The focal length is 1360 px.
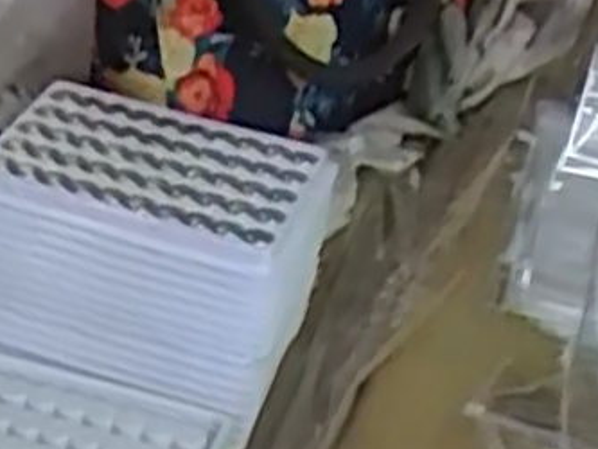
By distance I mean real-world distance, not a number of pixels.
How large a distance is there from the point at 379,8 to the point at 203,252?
0.762 ft

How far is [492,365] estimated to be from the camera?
1.705 feet

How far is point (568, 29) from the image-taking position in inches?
27.78

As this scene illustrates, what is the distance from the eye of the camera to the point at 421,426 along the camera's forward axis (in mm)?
496

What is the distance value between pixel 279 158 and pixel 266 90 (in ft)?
0.391

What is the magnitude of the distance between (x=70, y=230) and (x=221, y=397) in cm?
8.4

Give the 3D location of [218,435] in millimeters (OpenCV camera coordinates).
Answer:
(-30, 78, 505)

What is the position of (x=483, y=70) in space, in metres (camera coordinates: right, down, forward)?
(0.097, -0.081, 0.738)

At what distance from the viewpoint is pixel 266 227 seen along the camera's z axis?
50.7cm

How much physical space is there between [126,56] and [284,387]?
0.161 meters

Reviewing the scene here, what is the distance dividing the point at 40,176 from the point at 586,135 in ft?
0.829

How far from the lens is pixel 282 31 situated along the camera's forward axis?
2.111 ft

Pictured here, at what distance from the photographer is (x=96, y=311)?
0.507 m

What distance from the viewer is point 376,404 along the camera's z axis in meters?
0.507

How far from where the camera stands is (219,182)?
52.5 cm

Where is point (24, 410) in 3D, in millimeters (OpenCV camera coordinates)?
(-101, 69, 495)

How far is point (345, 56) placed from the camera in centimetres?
64.8
